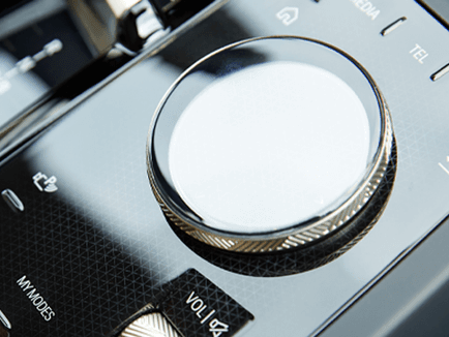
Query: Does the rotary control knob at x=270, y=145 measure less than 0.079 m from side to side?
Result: Yes
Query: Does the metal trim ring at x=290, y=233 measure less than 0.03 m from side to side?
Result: No
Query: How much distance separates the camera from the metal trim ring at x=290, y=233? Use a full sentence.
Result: In this image, the depth of the metal trim ring at x=290, y=233 is roughly 0.22 m.
